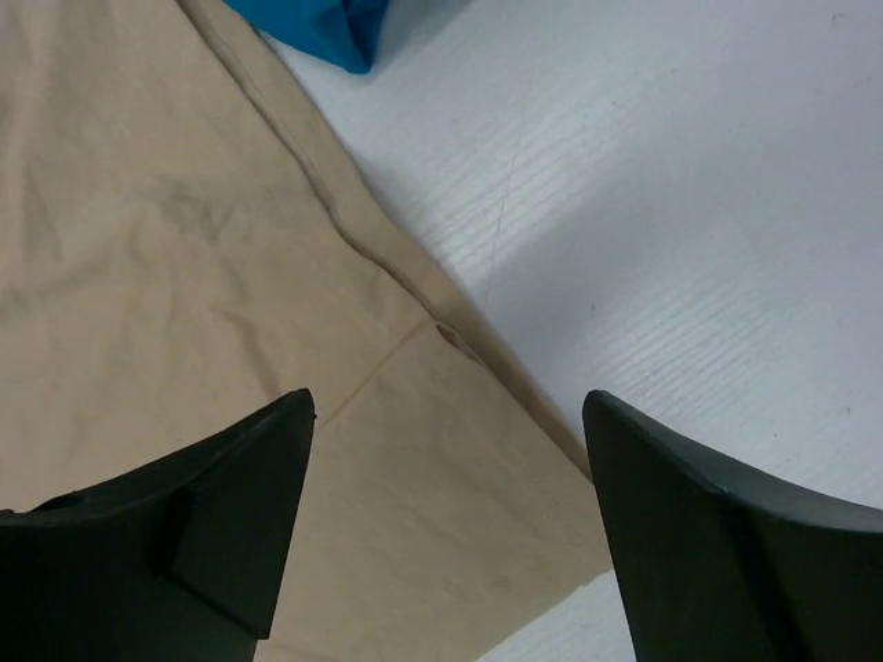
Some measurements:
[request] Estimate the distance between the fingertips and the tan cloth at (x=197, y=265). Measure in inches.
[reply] 5.4 inches
